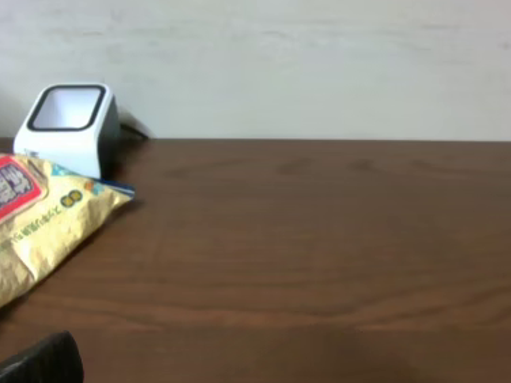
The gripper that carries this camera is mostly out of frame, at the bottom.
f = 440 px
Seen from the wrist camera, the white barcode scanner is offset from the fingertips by 24 cm left.
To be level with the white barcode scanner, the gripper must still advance 37 cm.
